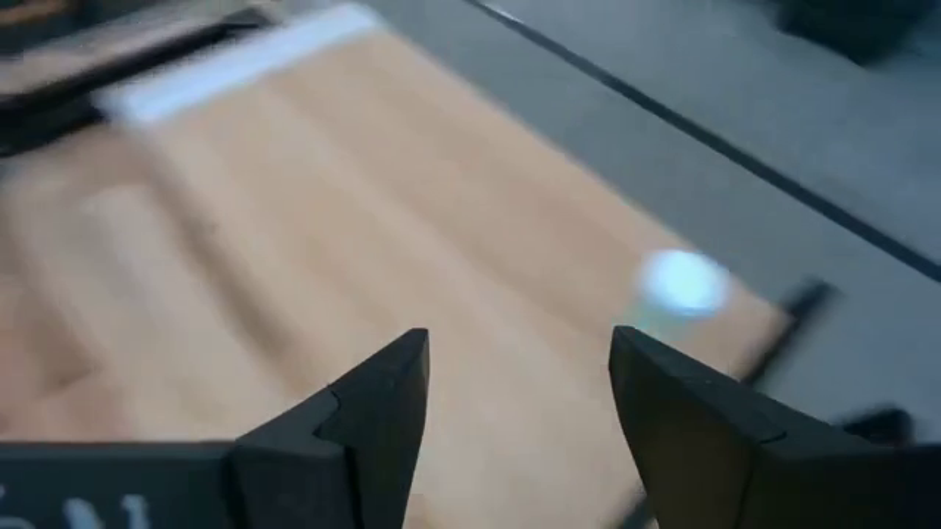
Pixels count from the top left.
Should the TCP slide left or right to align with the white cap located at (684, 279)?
Right.
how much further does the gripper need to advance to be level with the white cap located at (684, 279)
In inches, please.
5.6 in.
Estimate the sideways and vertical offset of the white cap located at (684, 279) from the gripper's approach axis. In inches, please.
4.0 in right, 1.6 in down.
